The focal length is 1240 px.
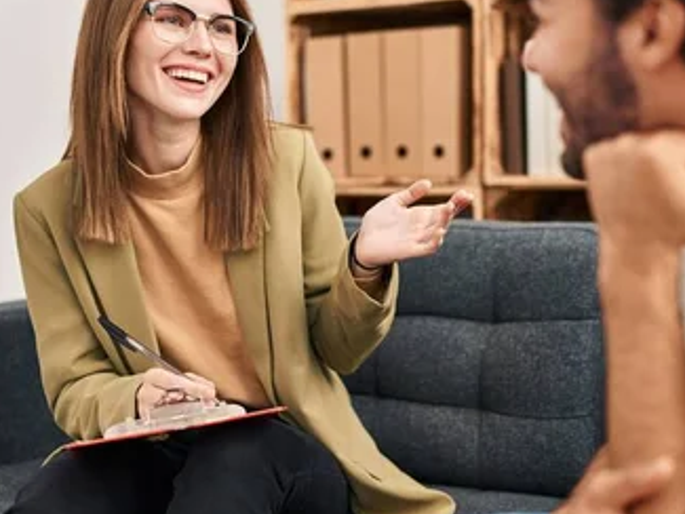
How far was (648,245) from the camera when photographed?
2.78ft

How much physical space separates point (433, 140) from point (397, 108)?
0.11 m

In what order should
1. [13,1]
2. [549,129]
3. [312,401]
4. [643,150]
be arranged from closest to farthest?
1. [643,150]
2. [312,401]
3. [549,129]
4. [13,1]

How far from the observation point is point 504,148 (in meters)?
2.62

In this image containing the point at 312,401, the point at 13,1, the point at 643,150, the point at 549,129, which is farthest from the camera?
the point at 13,1

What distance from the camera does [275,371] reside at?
163 centimetres

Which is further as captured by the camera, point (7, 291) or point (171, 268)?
point (7, 291)

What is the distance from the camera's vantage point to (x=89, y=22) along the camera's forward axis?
1.66 meters

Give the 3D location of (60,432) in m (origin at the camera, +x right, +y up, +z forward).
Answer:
(-0.50, -0.31, 2.24)

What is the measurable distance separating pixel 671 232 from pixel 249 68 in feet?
3.19

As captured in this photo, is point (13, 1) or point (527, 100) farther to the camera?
point (13, 1)

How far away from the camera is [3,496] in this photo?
1.85 meters

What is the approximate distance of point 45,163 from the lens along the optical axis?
10.4 feet

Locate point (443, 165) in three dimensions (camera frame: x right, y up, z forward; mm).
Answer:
(217, 196, 2646)

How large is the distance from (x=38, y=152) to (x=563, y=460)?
186 centimetres

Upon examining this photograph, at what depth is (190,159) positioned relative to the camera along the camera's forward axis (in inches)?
66.8

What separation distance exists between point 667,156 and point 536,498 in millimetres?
1009

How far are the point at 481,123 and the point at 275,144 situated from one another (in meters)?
0.95

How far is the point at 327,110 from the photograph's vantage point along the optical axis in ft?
9.20

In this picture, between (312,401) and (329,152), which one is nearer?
(312,401)

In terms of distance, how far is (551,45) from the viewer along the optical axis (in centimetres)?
90

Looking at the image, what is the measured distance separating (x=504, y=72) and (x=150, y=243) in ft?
3.72

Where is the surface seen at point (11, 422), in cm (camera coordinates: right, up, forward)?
(-56, -28, 215)
